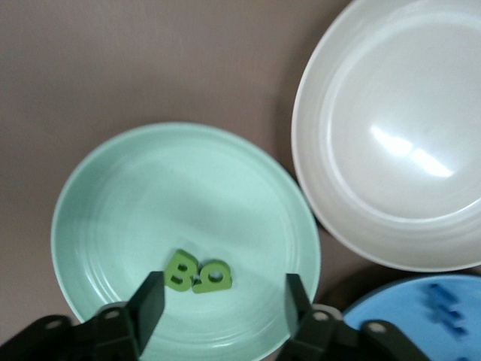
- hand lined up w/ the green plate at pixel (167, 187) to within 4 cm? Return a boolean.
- false
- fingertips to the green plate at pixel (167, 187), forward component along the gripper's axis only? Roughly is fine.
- 2 in
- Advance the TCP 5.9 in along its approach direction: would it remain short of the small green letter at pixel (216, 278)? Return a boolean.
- false
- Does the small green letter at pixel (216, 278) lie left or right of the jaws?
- left
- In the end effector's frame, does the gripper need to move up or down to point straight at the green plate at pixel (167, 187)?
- up
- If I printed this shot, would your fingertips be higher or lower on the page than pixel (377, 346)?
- higher
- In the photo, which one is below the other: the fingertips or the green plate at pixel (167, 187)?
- the fingertips
